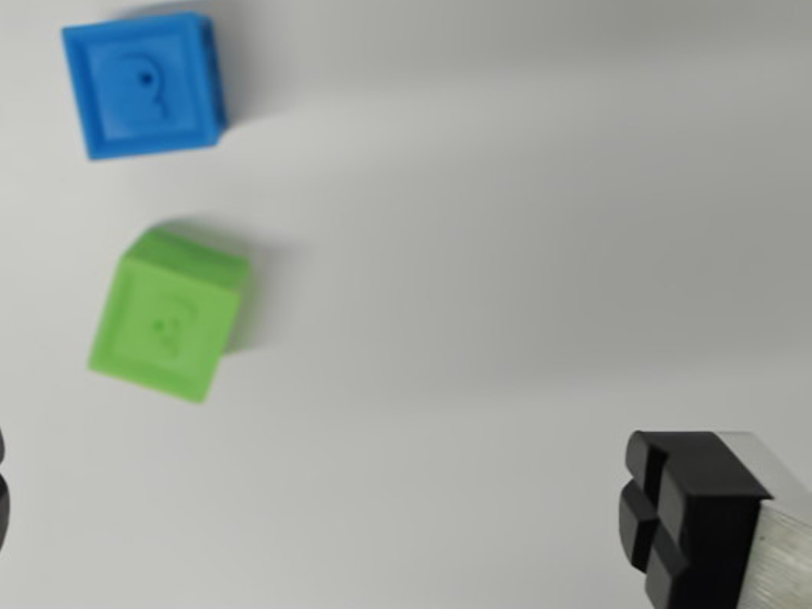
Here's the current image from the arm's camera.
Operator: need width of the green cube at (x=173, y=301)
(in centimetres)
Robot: roughly 5.4 cm
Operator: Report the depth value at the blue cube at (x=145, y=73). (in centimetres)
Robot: Close to 31.8 cm.
